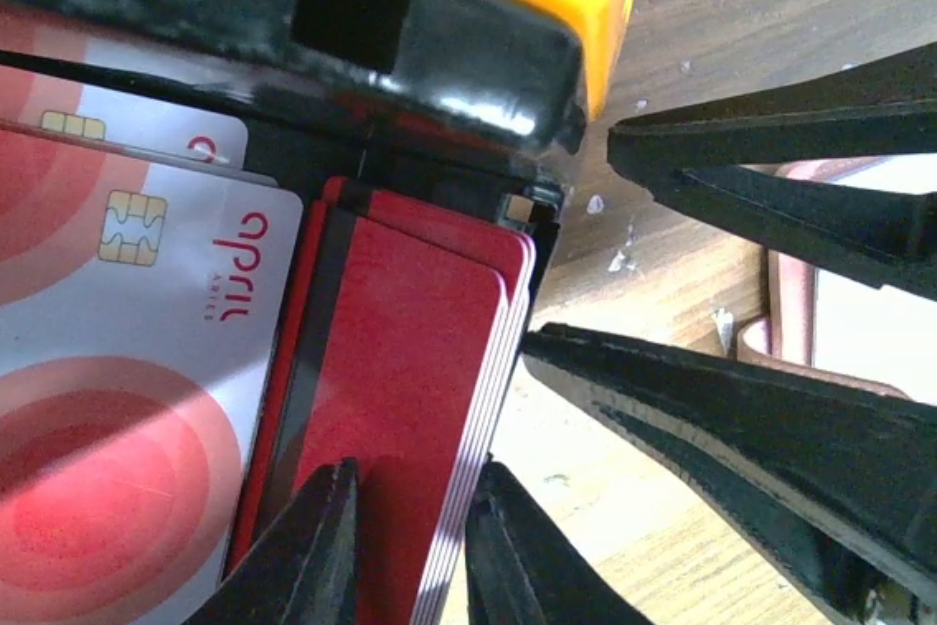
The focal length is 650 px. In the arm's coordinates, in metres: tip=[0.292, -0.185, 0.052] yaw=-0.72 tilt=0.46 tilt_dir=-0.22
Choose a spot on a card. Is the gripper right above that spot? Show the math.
Card: pixel (96, 292)
Where the gripper would land: (411, 502)
Error right in the picture ≈ -0.040 m
Error up in the picture ≈ 0.030 m
Picture right, in the arm's axes = (cos(yaw), sin(yaw)) = (cos(-0.72), sin(-0.72)) = (0.752, -0.659)
Picture up, in the arm's axes = (-sin(yaw), cos(yaw)) = (0.659, 0.752)
Move = error right × picture right + error up × picture up = -0.040 × (0.752, -0.659) + 0.030 × (0.659, 0.752) = (-0.010, 0.049) m
Goal = tip + move = (0.292, -0.185) + (-0.010, 0.049) = (0.282, -0.136) m
Distance to move = √((-0.010)² + 0.049²) = 0.050 m
Lined up (within 0.02 m)? 0.050 ≥ 0.02, so no
